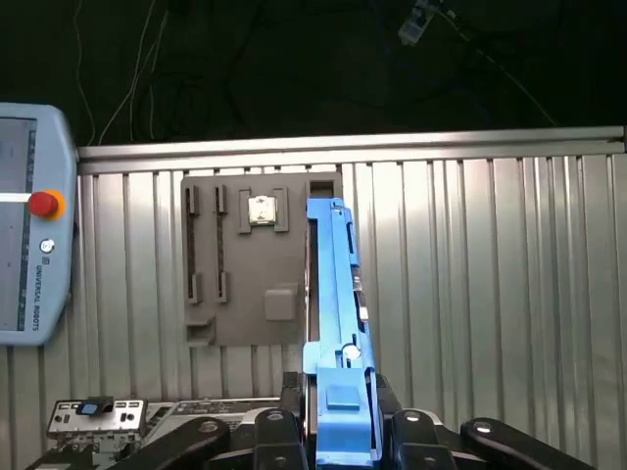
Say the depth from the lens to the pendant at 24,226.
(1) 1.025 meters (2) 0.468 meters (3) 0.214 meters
(2) 0.468 meters

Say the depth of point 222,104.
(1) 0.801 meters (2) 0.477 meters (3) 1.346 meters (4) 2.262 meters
(3) 1.346 meters

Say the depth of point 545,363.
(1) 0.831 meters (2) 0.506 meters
(2) 0.506 meters

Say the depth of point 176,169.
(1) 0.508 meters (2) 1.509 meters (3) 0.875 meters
(1) 0.508 meters

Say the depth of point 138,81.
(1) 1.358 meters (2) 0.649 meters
(1) 1.358 meters

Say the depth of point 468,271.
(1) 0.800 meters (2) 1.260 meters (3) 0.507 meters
(3) 0.507 meters

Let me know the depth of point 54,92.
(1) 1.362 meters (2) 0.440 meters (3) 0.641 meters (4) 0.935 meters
(1) 1.362 meters

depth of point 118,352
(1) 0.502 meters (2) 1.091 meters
(1) 0.502 meters

